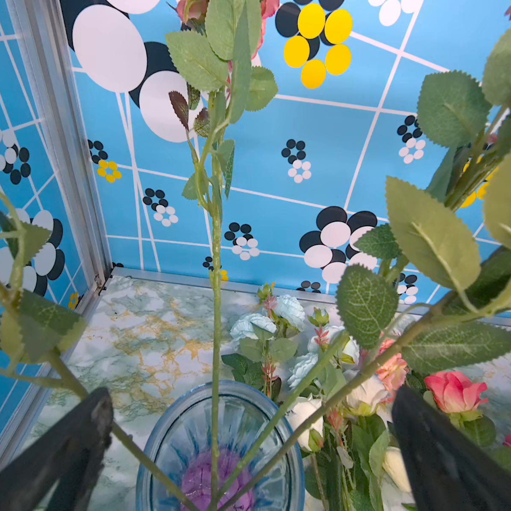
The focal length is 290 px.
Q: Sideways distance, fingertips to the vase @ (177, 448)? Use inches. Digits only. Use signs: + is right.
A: -1.9
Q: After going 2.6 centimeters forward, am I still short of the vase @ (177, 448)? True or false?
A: True
